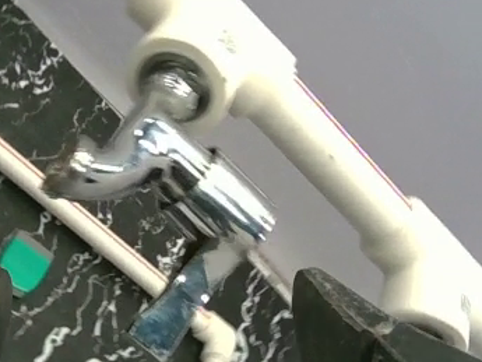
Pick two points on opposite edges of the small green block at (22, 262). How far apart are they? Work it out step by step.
Physical size ~ 4.6 cm
Edges: (6, 246), (41, 282)
Apparent size = sqrt((41 - 6)**2 + (282 - 246)**2) = 50 px
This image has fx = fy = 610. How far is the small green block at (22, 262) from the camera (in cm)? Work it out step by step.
Distance from the camera = focal length * physical size / apparent size = 610 * 4.6 / 50 = 56.1 cm
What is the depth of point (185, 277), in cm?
18.8
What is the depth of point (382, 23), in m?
0.615
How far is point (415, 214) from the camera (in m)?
0.259
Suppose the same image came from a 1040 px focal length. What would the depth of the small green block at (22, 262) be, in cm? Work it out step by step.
Distance from the camera = focal length * physical size / apparent size = 1040 * 4.6 / 50 = 95.7 cm
